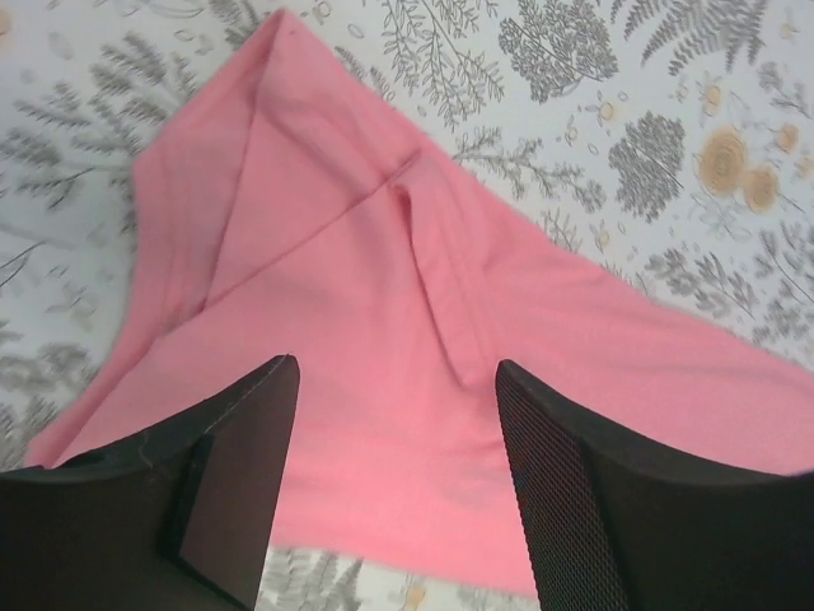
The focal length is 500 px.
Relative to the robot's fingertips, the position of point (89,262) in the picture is higher.
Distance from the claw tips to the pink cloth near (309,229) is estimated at 11.5 cm.
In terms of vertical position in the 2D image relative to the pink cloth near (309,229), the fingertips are further down.
